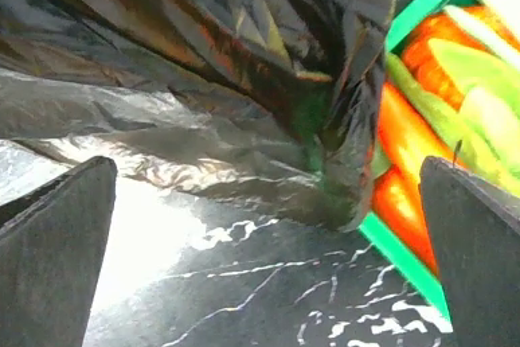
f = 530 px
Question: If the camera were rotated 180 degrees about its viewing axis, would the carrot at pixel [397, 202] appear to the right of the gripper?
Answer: no

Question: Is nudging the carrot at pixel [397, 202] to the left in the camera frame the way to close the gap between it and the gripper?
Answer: yes

